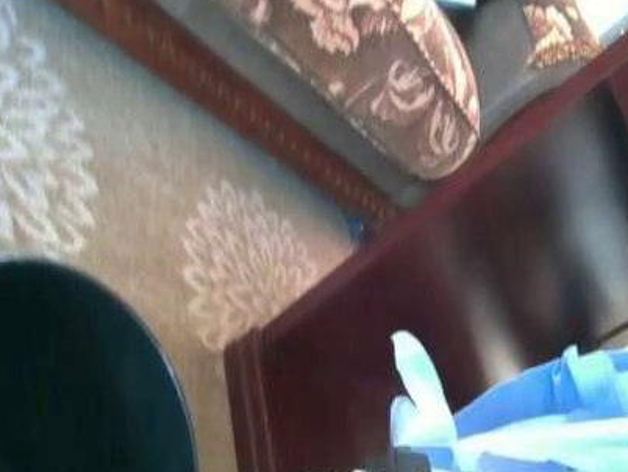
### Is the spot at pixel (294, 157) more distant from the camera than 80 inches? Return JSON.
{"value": false}

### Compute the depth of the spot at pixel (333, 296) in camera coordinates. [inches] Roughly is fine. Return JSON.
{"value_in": 31}

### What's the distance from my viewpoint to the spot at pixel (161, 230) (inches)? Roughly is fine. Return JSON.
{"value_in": 35}

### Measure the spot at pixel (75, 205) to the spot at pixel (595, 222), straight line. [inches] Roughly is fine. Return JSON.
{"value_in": 32}

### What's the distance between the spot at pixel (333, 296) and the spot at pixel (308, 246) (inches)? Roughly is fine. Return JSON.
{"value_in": 18}

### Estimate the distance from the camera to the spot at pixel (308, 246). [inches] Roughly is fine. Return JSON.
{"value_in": 49}

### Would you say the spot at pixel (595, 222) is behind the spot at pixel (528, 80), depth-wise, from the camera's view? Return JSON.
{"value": false}

